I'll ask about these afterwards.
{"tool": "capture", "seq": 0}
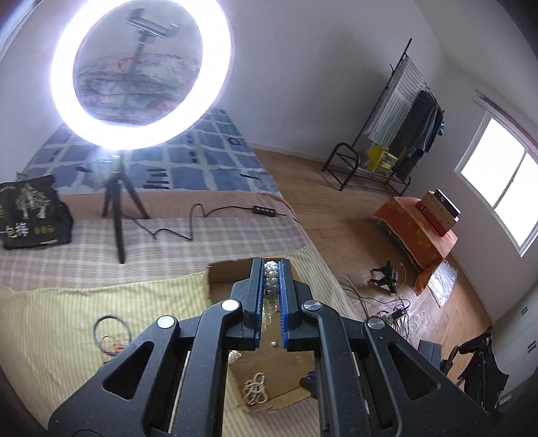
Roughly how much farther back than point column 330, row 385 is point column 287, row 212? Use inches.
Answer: about 23.7 inches
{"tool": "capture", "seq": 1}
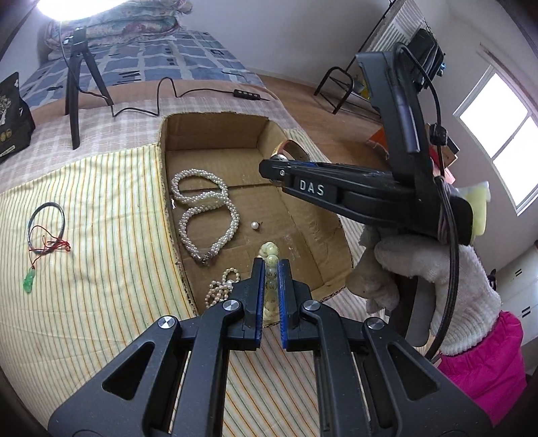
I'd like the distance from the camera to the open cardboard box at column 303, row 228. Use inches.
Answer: about 10.7 inches
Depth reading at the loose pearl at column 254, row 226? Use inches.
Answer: about 9.8 inches
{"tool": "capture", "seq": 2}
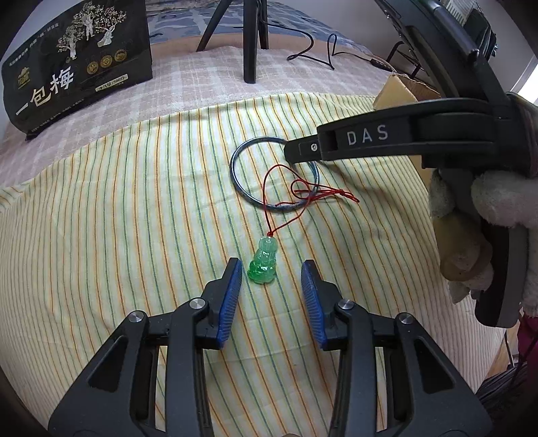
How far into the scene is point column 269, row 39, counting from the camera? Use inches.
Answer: about 11.9 inches
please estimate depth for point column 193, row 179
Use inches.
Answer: about 5.6 inches
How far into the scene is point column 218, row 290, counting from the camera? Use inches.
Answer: about 3.5 inches
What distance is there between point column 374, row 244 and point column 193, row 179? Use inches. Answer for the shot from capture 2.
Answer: about 5.8 inches
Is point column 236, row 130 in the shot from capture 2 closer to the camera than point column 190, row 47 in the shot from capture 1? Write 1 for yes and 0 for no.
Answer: 1
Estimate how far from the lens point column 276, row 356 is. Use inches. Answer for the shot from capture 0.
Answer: about 11.7 inches
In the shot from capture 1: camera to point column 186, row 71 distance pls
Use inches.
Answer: about 18.7 inches
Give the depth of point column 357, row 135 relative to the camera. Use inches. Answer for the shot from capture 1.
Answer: about 59.7 inches
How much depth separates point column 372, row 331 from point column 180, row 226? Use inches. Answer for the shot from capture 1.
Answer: about 5.9 inches
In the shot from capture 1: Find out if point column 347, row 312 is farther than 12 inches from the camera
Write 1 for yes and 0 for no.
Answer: 0
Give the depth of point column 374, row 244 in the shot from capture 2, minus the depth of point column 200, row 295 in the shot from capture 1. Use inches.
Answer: -1.2 inches
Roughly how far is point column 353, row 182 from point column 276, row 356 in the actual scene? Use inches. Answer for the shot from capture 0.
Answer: about 84.6 inches
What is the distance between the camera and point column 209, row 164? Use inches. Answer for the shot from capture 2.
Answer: about 5.9 inches
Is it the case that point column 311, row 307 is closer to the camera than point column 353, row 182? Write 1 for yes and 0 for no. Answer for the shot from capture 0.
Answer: 1
